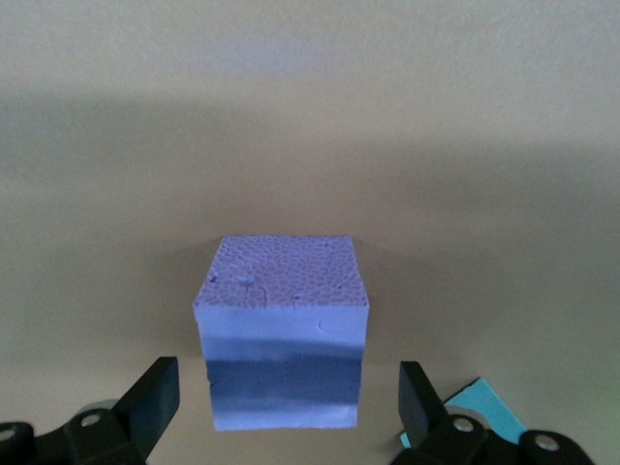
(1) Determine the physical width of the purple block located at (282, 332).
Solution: roughly 58 mm
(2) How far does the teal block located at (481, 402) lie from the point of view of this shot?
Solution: The camera is 223 mm from the teal block located at (481, 402).
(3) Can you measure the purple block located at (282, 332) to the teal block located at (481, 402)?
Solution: I get 159 mm.
